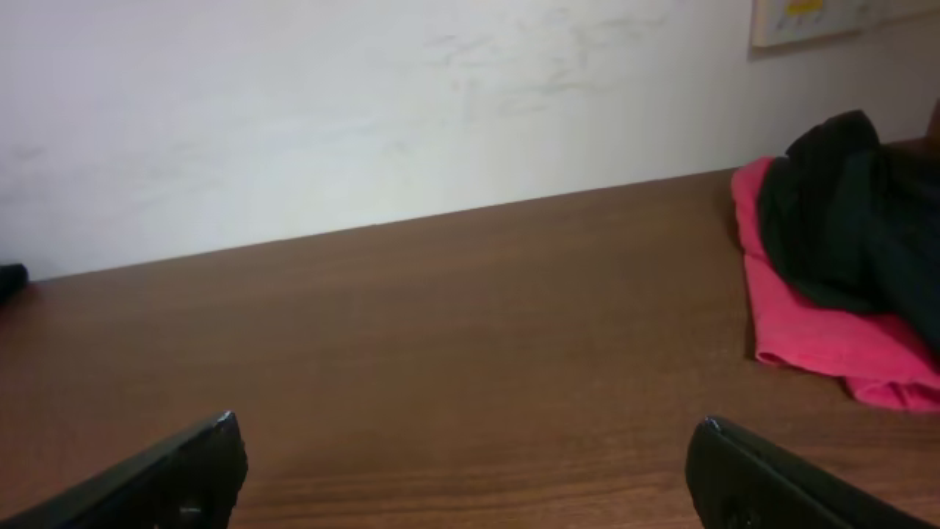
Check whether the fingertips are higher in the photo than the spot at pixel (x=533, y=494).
Yes.
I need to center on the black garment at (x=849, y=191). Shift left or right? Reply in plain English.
Right.
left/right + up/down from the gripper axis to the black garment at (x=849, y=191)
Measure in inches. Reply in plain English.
You'd move 12.3 in to the right and 1.4 in down.
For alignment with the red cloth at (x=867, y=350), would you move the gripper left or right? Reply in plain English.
I'm going with right.
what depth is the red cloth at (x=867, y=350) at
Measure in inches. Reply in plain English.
Around 11.7 in.
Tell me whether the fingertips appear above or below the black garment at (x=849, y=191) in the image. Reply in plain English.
The fingertips appear below the black garment at (x=849, y=191) in the image.
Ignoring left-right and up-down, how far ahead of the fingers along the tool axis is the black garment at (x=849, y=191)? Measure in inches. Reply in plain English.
The black garment at (x=849, y=191) is 12.0 in ahead.
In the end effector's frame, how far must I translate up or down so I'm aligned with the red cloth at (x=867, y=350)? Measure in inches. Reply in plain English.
In the end effector's frame, the vertical correction needed to align with the red cloth at (x=867, y=350) is 4.0 in down.
